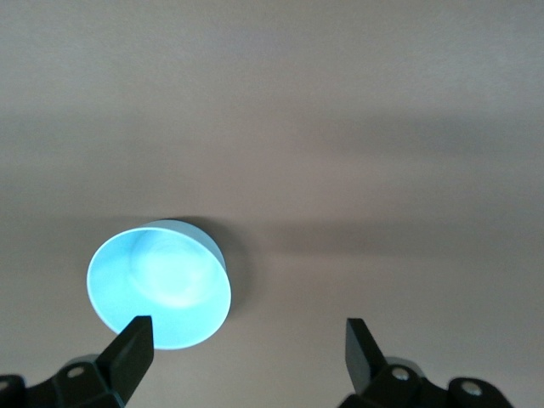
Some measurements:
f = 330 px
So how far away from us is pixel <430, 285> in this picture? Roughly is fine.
around 32 cm
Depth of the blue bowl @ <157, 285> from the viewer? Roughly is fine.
around 32 cm
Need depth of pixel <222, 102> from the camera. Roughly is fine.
around 26 cm
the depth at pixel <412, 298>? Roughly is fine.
around 32 cm
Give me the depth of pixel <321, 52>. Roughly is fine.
around 25 cm
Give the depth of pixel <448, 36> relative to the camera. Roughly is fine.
around 25 cm
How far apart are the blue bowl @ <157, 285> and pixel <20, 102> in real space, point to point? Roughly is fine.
around 19 cm
